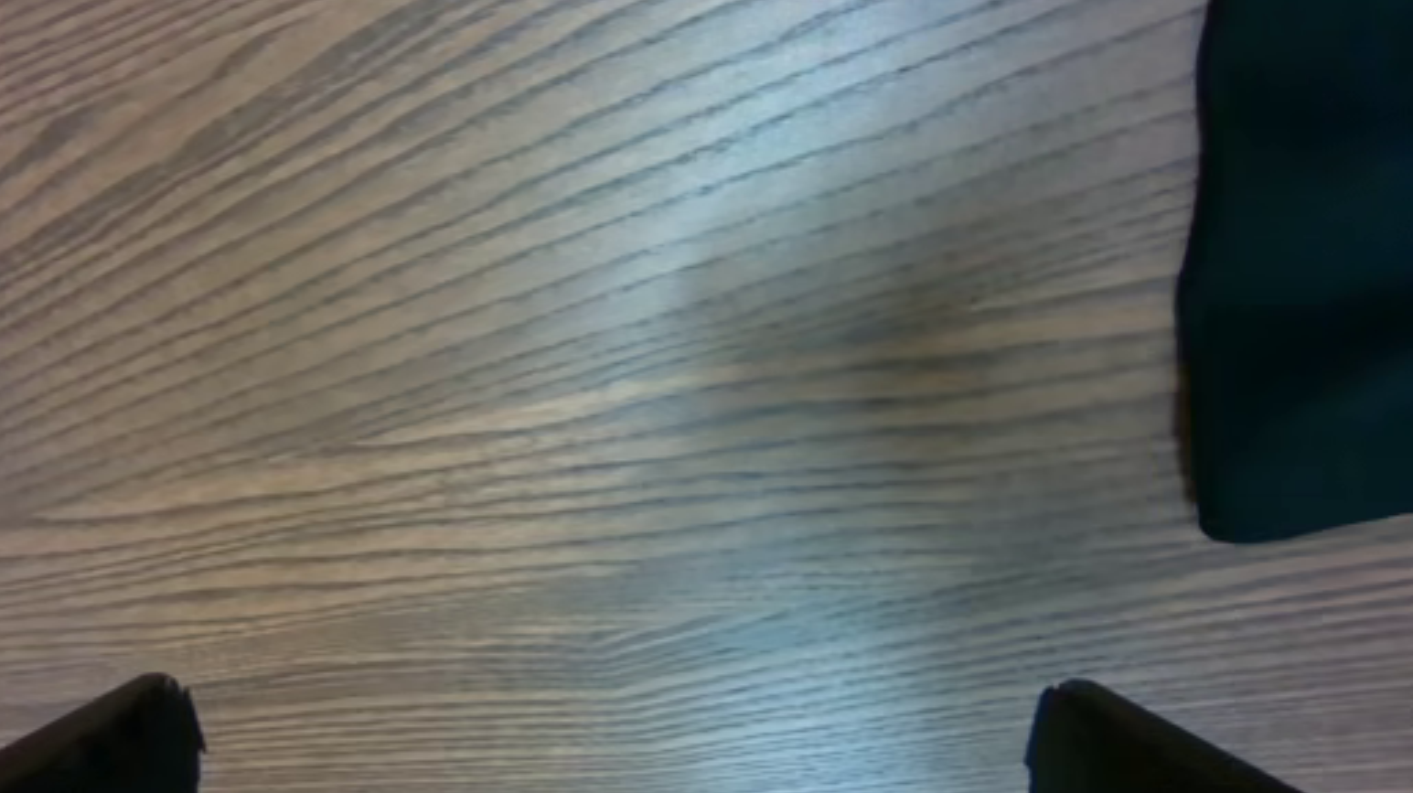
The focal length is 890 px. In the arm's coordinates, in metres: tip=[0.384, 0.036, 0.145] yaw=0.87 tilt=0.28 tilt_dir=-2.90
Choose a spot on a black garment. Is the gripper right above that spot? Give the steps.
Black garment: at (1337, 308)
Going straight down, the gripper lands at: (747, 386)
Error right in the image ≈ 0.129 m
Error up in the image ≈ 0.028 m
Image right, in the arm's axes = (cos(yaw), sin(yaw)) = (cos(0.87), sin(0.87)) = (0.645, 0.764)
Image up, in the arm's axes = (-sin(yaw), cos(yaw)) = (-0.764, 0.645)
Move = error right · image right + error up · image up = 0.129 · (0.645, 0.764) + 0.028 · (-0.764, 0.645) = (0.062, 0.117) m
Goal = tip + move = (0.384, 0.036) + (0.062, 0.117) = (0.446, 0.153) m
Length of the move = √(0.062² + 0.117²) = 0.132 m
Lined up (within 0.02 m)? 0.132 ≥ 0.02, so no
